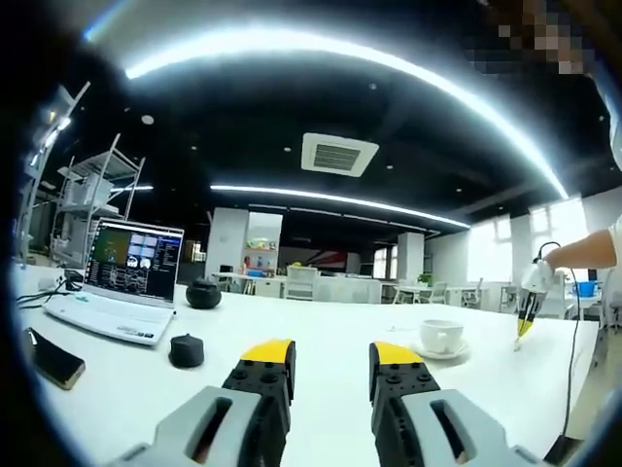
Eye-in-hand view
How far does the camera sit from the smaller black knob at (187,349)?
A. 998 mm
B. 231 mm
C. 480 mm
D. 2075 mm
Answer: B
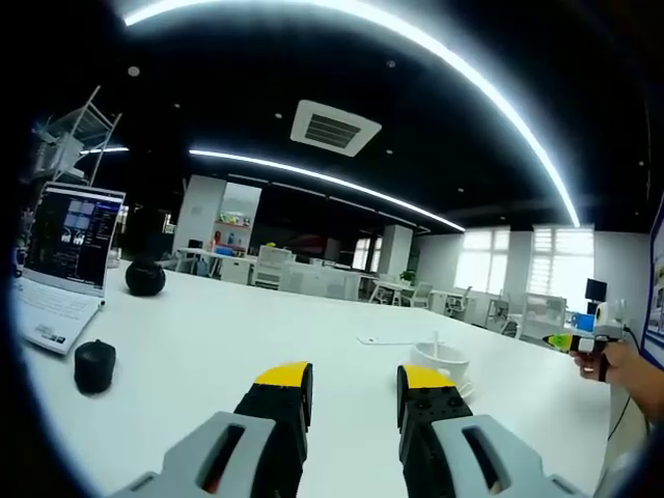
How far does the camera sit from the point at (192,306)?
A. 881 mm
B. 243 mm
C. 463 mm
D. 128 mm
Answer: C
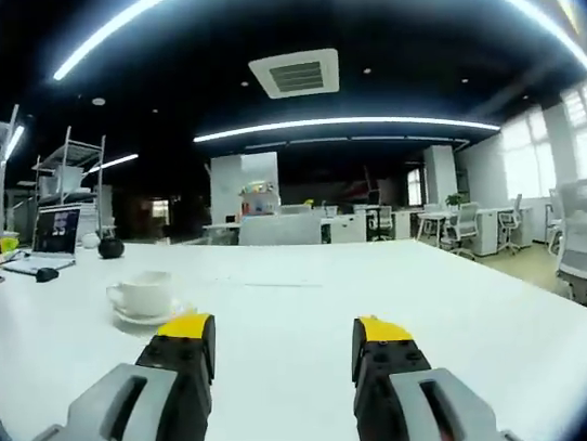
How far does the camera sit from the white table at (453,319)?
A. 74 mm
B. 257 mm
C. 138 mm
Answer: B
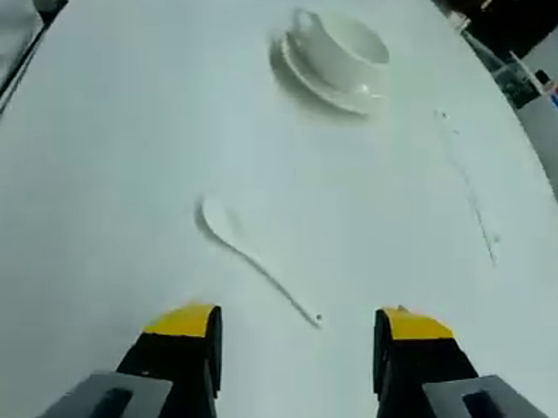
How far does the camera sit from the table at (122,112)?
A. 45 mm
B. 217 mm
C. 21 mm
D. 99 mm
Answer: B
